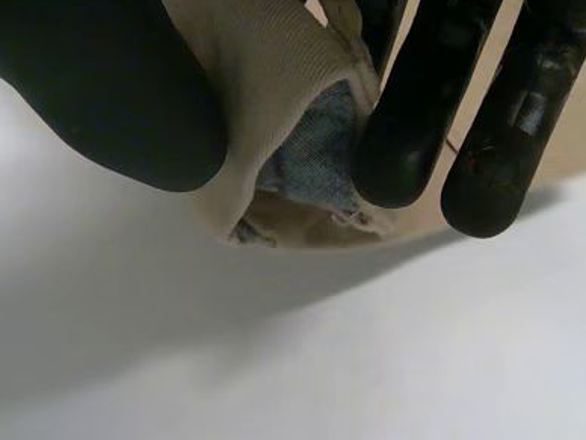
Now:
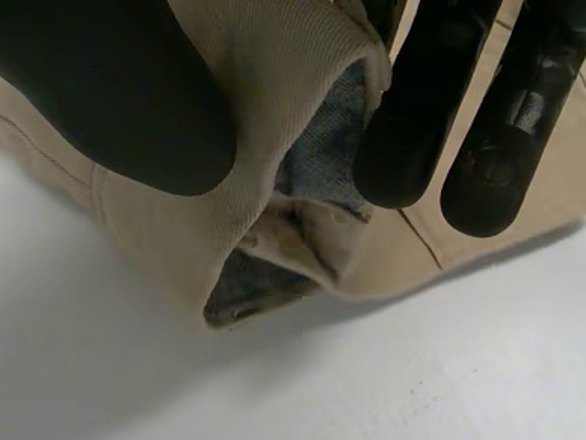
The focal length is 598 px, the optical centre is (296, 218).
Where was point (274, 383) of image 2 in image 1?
[226, 356]
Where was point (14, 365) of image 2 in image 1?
out of view
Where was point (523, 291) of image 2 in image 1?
[482, 288]
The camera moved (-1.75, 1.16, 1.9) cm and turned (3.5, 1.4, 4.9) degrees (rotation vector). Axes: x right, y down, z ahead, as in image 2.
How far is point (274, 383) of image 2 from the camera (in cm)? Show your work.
In image 1: (226, 356)
Lens distortion: small
Without the rotation = (226, 356) rotated by (-3.5, -1.4, -4.9) degrees = (224, 402)
Disparity in x = 224 - 274 = -50 px
Pixels from centre = 224 - 296 = -72 px
Depth = (focal length × move right - pixels from centre × move ahead) / disparity = (598 × (-1.75) - (-72) × 1.9) / (-50) = (-1046.5 - (-136.8)) / (-50) = -909.7 / (-50) = 18.2 cm
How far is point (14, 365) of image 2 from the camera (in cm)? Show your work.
In image 1: out of view, so can't triangulate
Estimated depth ≈ 14.4 cm
